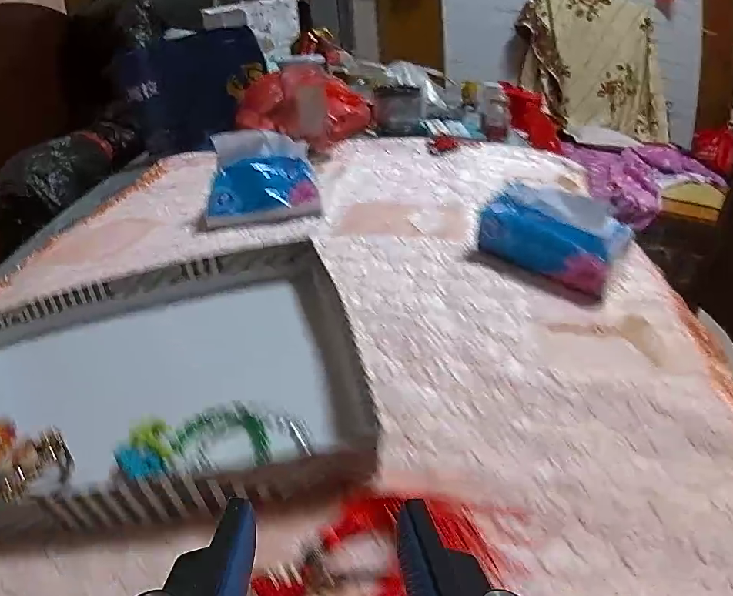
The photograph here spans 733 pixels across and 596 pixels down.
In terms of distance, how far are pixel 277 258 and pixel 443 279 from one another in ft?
0.47

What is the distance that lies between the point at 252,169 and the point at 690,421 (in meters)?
0.49

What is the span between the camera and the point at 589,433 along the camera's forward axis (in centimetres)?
25.7

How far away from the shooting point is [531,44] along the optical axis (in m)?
2.35

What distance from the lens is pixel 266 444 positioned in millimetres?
254

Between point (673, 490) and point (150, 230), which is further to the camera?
point (150, 230)

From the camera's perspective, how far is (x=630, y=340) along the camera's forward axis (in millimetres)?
335

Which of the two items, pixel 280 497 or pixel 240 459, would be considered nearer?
pixel 280 497

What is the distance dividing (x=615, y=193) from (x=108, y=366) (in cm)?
184.7

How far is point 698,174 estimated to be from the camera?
2.05 metres

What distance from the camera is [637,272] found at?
42.9 cm

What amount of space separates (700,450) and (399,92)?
0.74 m

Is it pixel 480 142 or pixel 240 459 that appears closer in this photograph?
pixel 240 459

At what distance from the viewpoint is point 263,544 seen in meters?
0.20

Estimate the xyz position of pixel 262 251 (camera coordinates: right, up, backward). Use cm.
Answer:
(-8.5, 4.0, -39.3)

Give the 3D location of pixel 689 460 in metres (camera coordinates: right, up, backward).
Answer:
(0.203, -0.087, -0.233)

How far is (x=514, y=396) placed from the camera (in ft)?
0.94

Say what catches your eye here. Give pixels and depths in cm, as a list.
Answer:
- red tassel ornament [367, 585]: 18.2 cm
